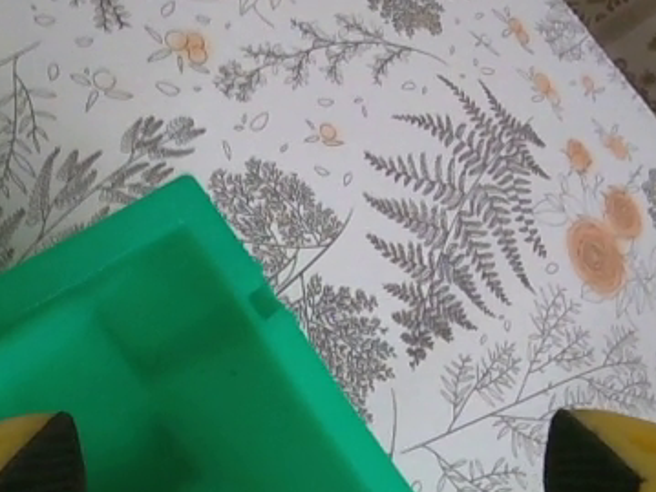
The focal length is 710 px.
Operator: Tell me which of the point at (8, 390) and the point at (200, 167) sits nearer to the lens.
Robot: point at (8, 390)
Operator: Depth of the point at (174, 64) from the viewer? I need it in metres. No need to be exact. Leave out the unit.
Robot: 0.27
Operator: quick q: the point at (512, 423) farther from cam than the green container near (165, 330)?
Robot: yep
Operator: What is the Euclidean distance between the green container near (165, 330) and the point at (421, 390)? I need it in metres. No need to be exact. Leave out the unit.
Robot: 0.12
